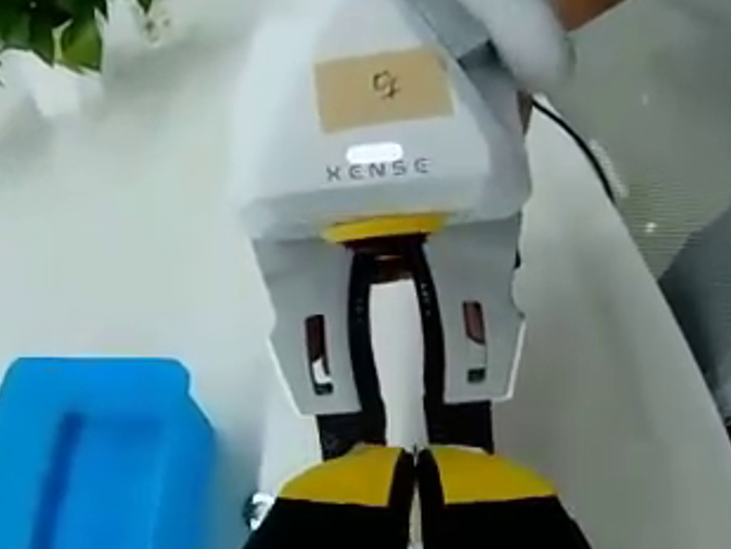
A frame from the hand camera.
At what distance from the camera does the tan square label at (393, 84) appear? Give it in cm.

9.3 centimeters

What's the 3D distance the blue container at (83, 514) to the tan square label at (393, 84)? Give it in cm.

26.6 centimeters

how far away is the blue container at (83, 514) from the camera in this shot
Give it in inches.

7.4 inches

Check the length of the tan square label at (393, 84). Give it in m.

0.024 meters

